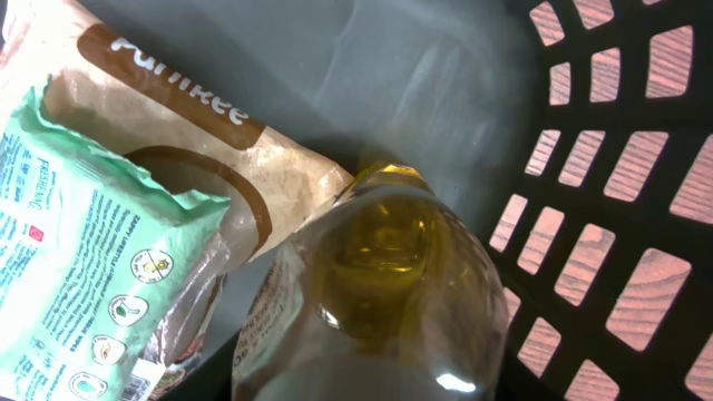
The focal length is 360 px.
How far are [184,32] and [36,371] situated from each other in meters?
0.148

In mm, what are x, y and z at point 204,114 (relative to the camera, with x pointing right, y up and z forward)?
(-58, 33, 136)

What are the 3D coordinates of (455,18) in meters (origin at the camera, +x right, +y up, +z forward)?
(0.044, 0.084, 0.164)

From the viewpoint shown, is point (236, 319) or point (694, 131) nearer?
point (694, 131)

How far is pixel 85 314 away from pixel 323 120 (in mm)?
121

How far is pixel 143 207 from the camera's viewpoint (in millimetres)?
115

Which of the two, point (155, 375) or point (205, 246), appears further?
point (155, 375)

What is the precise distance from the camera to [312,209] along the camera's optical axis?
0.168 m

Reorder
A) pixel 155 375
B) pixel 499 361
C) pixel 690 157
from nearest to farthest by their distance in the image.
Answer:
1. pixel 499 361
2. pixel 690 157
3. pixel 155 375

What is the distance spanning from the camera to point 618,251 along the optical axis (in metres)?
0.107

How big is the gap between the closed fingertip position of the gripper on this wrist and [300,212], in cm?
8.0

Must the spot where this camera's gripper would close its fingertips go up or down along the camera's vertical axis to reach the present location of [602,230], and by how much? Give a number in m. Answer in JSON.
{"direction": "up", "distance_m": 0.025}

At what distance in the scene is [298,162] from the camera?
15.2cm

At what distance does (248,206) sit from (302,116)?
0.052 metres

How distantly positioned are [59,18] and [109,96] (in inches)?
1.25

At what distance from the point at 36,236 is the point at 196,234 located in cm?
5.7

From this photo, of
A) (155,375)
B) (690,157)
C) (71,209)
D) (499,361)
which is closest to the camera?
(499,361)

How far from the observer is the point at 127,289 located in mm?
120

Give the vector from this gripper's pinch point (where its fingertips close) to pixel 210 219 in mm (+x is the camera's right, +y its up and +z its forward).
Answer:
(-50, 27, 29)

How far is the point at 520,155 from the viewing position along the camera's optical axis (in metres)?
0.168

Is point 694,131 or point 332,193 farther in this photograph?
point 332,193

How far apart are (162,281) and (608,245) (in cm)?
14.5

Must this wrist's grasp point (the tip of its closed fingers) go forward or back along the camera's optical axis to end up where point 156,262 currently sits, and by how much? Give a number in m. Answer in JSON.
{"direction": "forward", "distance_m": 0.024}

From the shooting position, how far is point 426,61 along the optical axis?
169mm

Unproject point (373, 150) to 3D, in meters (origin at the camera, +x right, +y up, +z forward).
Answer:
(0.008, 0.025, 0.177)

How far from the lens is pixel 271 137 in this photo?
14.6 centimetres

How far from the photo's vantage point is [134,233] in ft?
0.379
